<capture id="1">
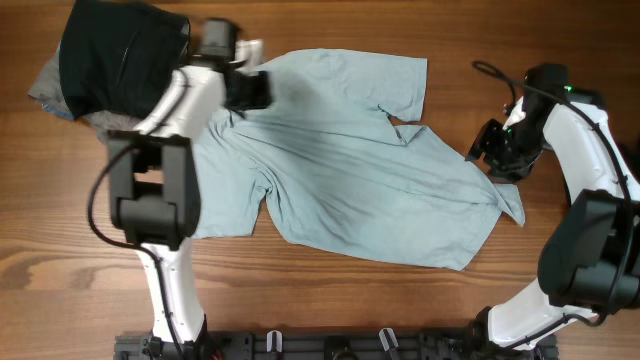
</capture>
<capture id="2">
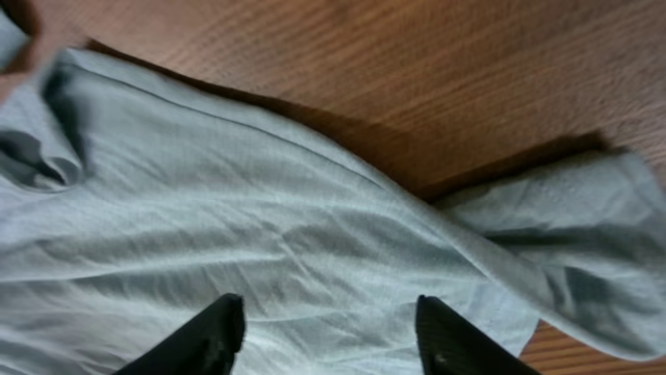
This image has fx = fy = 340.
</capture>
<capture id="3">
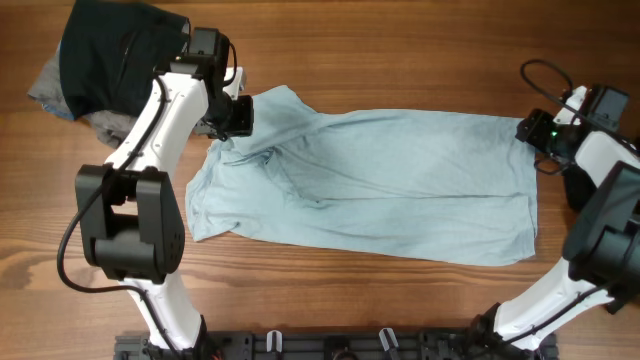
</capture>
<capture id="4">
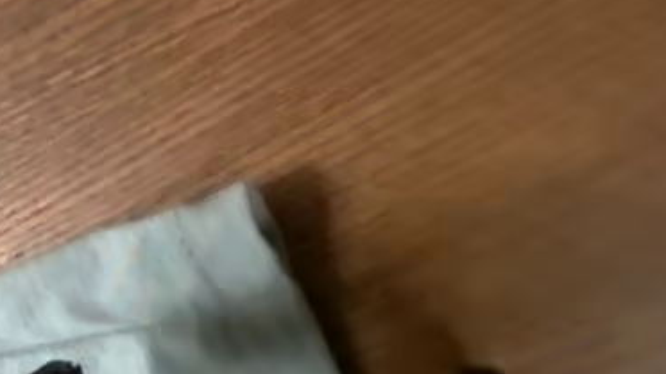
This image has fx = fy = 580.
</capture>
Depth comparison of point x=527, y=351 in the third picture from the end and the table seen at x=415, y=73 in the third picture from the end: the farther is point x=527, y=351 in the third picture from the end.
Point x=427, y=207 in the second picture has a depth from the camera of 14 centimeters.
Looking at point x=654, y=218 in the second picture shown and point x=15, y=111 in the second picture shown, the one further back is point x=15, y=111 in the second picture shown.
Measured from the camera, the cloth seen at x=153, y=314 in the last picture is 11 centimeters away.
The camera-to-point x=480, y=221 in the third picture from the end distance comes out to 14 centimeters.
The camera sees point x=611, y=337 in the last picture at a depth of 10 centimeters.
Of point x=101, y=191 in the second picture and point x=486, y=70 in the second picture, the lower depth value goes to point x=486, y=70 in the second picture.
